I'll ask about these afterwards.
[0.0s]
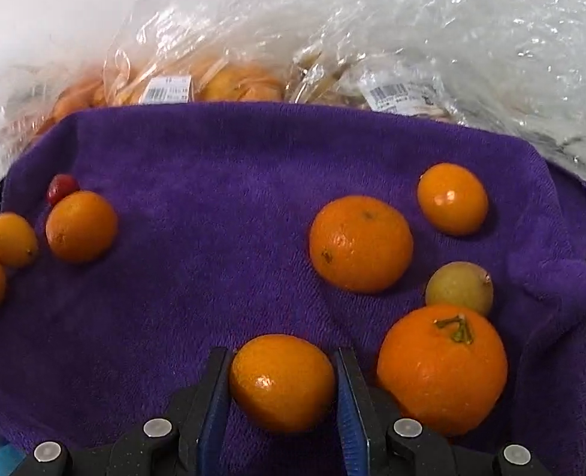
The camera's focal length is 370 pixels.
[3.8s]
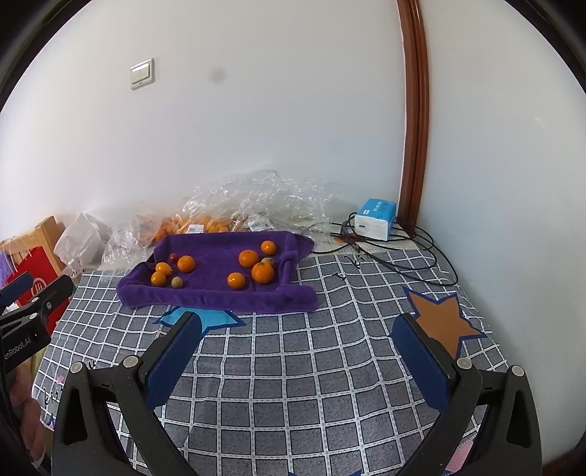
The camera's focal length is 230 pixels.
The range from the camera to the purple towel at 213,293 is 356 millimetres.
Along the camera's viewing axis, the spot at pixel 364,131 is 570 millimetres out.
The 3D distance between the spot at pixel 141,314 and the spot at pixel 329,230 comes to 484 millimetres.
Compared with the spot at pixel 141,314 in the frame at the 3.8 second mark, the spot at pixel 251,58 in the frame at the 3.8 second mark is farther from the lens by 85 millimetres.
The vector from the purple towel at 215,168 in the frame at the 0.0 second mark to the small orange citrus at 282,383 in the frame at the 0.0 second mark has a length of 156 millimetres.
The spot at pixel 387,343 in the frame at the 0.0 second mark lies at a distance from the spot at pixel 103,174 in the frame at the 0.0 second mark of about 219 millimetres.
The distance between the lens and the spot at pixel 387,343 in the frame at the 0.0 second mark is 106 millimetres.
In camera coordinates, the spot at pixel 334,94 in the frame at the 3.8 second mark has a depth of 507 millimetres.
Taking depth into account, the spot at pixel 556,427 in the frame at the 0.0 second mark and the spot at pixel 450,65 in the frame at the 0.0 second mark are 224 millimetres apart.
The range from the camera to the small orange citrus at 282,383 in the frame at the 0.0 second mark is 97 millimetres.
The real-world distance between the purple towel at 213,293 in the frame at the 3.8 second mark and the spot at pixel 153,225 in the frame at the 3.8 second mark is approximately 352 millimetres.
